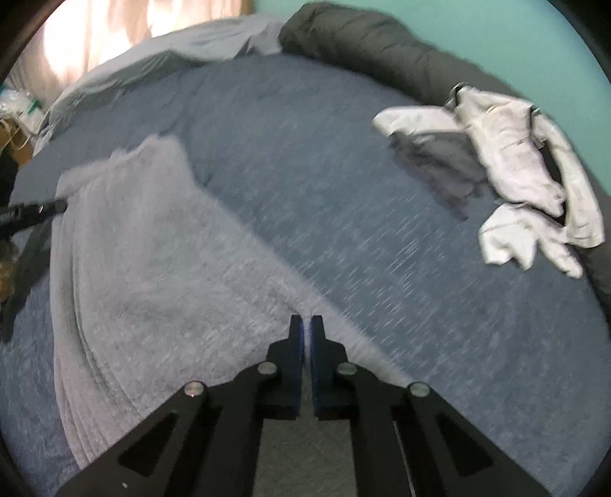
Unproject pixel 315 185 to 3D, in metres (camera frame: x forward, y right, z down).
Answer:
(0.249, 0.012, -0.085)

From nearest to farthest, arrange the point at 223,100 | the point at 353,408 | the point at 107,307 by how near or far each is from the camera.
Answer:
the point at 353,408 → the point at 107,307 → the point at 223,100

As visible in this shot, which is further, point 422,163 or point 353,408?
point 422,163

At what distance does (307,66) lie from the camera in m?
0.536

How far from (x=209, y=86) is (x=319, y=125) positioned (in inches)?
13.18

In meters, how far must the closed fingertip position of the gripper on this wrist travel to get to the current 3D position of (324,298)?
0.056

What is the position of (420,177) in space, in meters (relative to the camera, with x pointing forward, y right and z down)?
(0.279, 0.159, -0.117)

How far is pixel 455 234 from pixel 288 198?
0.199 meters

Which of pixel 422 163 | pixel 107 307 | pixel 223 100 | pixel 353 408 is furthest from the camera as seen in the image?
pixel 223 100

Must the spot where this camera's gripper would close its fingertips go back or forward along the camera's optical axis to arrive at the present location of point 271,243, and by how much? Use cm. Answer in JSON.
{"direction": "forward", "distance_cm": 7.5}

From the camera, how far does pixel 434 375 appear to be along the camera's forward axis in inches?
6.26

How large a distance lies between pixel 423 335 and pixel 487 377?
94 millimetres

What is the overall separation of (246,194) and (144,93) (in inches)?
22.72

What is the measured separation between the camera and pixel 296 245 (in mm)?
206

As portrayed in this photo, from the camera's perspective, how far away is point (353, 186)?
0.835 feet

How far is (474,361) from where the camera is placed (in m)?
0.166

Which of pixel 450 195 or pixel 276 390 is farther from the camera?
pixel 450 195

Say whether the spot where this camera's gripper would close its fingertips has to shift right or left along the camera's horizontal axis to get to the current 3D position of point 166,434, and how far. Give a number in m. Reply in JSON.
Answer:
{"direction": "left", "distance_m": 0.042}

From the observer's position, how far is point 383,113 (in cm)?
35.9

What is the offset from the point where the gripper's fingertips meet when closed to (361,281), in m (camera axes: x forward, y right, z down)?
(0.065, 0.046, -0.020)

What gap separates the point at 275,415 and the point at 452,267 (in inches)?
8.93

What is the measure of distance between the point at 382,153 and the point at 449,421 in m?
0.338

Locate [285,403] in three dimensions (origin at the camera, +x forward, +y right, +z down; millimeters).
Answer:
(64, -6, 44)

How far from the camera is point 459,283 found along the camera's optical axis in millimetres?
205

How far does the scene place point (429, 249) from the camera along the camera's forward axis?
220 millimetres

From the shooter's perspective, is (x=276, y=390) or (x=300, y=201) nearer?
(x=276, y=390)

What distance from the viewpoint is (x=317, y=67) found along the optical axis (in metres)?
0.538
